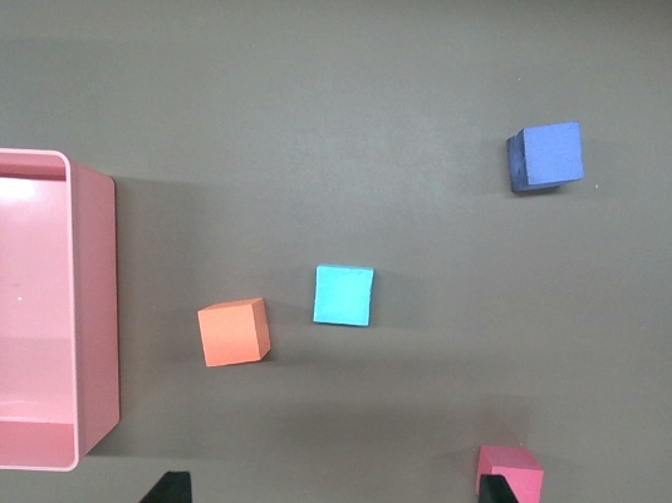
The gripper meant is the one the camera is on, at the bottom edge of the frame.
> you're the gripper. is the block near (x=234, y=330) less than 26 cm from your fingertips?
no
